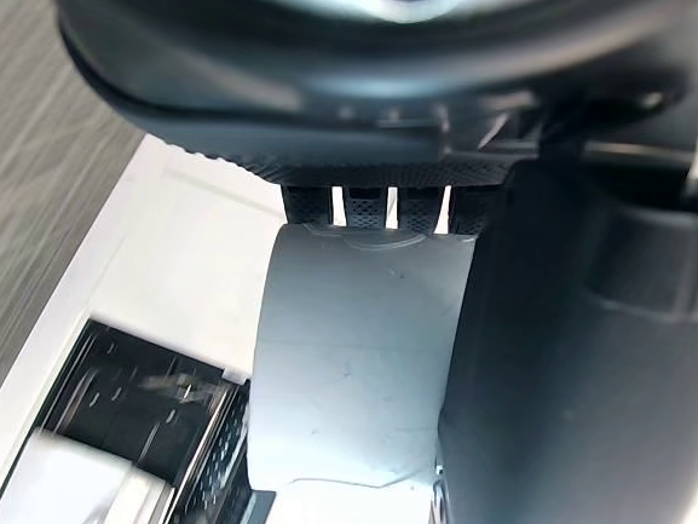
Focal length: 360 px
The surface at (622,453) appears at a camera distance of 4.2 cm.
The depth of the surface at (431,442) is 7.6 cm.
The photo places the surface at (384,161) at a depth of 6.4 cm.
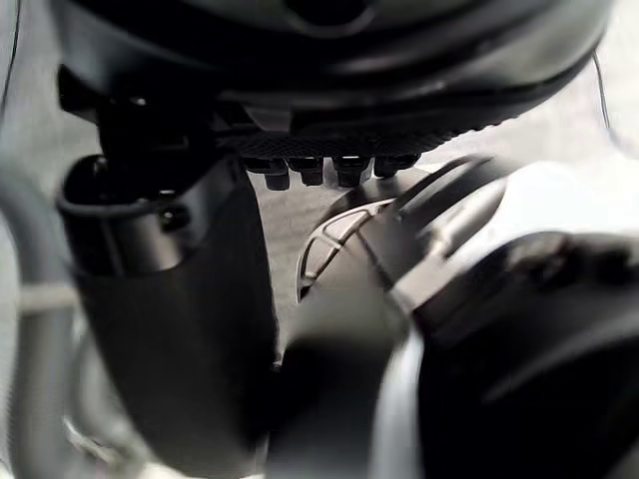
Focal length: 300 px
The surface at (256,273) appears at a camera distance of 6.3 cm.
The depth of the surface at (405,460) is 5.9 cm.
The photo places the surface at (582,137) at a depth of 53.2 cm.
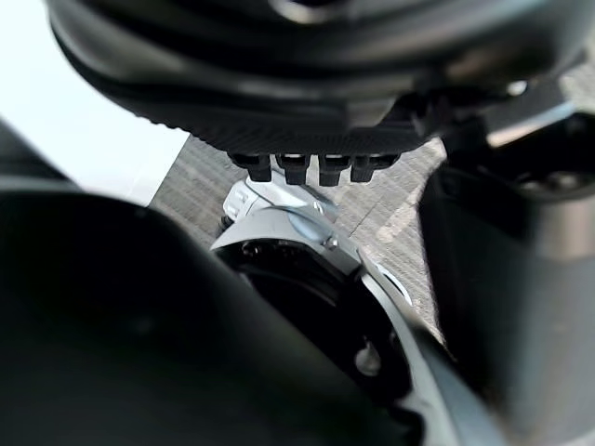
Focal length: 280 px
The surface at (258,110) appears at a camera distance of 4.6 cm.
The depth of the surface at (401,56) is 3.7 cm.
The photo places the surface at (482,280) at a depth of 3.9 cm.
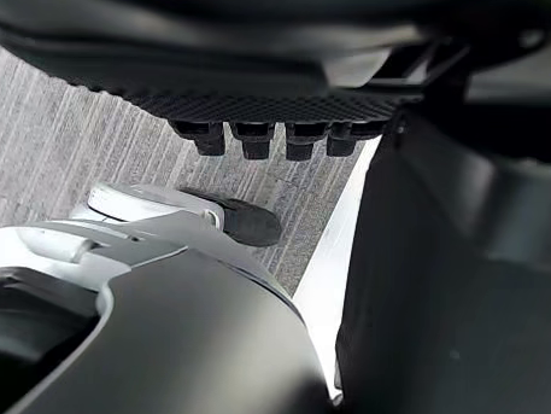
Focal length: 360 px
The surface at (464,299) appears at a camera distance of 4.7 cm.
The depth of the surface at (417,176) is 5.1 cm.
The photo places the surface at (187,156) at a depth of 58.0 cm.
